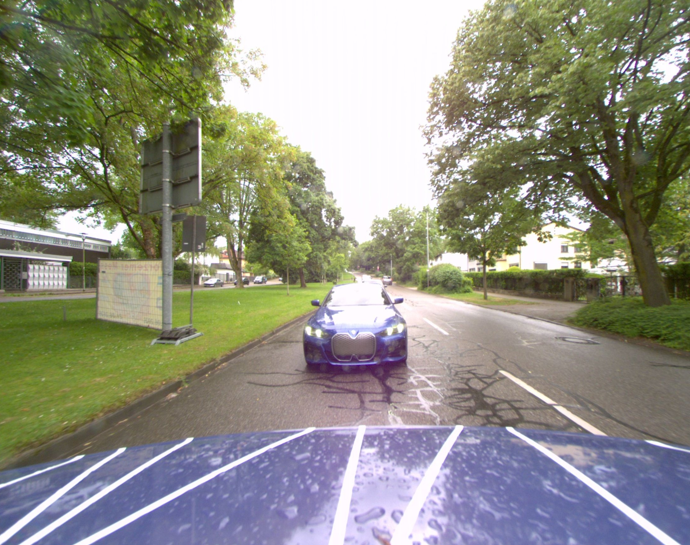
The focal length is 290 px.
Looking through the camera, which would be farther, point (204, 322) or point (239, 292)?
point (239, 292)

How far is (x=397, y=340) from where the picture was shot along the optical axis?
190 inches

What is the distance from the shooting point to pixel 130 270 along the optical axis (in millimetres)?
7906

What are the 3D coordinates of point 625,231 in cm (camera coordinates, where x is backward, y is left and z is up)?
(-779, -812, 118)

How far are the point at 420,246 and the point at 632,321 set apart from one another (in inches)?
1560

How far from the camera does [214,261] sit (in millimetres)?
69420

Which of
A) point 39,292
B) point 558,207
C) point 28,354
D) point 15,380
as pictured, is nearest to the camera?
point 15,380

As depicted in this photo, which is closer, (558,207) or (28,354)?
(28,354)

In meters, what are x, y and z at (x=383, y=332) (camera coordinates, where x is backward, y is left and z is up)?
(-4.63, -0.66, -0.98)

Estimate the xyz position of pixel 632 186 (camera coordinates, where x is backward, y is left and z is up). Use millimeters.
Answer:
(-8342, -8877, 2649)

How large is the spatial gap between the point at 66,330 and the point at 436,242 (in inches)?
1864

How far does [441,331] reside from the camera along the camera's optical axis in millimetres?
8412

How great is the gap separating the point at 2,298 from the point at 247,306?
17.3 metres

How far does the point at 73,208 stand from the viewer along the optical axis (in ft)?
48.5

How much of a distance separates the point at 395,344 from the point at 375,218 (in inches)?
1942

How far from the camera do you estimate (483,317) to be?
38.3 feet

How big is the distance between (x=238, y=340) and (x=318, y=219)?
23.4 metres

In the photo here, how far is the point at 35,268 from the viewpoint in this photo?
25270 mm

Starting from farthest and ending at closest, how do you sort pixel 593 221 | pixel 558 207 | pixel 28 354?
pixel 558 207, pixel 593 221, pixel 28 354

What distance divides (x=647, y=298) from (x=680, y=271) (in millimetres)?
4852

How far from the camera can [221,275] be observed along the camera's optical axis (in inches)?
2681

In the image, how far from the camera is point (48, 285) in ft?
86.0

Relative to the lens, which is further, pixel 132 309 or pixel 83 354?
pixel 132 309
